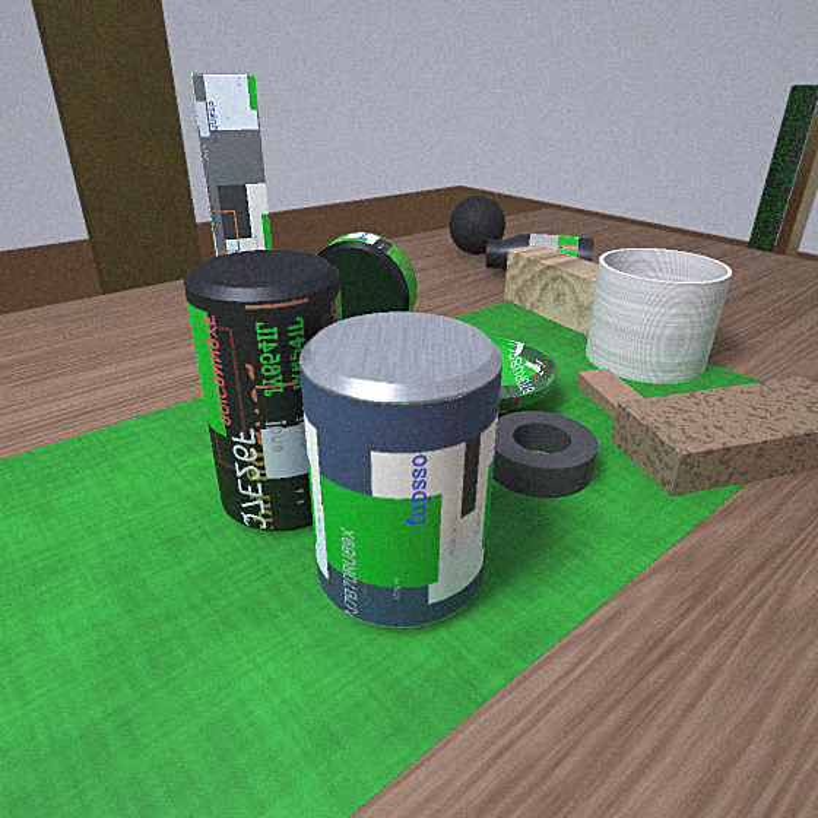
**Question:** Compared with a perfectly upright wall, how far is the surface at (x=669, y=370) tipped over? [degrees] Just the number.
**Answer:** 1

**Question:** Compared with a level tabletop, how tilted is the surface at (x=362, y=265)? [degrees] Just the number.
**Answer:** 90

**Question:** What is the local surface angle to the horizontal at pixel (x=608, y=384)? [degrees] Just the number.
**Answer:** 1

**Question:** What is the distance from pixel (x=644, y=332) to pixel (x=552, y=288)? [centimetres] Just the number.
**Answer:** 13

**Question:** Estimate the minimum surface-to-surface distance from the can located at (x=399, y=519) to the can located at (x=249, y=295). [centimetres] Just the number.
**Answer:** 1

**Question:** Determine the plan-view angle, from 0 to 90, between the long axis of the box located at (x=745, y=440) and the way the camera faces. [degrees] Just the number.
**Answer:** 74

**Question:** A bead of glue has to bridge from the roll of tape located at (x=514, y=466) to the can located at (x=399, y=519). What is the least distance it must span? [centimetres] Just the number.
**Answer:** 5

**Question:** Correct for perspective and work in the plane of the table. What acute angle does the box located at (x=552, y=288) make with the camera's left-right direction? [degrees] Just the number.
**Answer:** 58

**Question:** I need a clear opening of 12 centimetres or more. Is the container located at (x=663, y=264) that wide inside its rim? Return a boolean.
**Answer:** false

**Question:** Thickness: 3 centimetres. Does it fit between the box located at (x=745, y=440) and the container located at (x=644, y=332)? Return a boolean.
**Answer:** true

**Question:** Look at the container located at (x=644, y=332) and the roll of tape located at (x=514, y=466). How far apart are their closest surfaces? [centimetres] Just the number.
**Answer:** 11

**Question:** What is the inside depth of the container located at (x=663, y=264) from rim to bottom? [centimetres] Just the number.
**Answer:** 7

